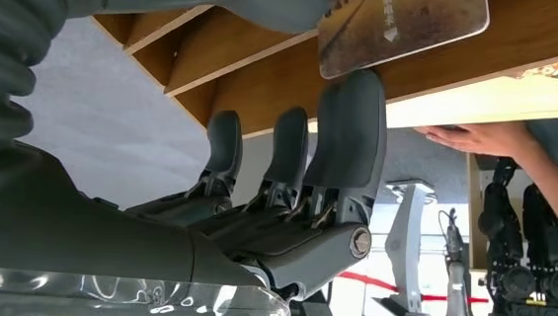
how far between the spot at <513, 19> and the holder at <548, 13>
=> approx 1.2 cm
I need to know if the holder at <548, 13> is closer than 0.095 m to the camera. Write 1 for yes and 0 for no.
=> 0
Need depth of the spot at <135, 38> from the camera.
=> Maybe 21.6 cm.
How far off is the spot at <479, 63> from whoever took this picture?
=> About 14.3 cm.
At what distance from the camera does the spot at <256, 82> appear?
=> Its depth is about 25.8 cm.
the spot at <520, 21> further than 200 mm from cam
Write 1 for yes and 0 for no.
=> 0
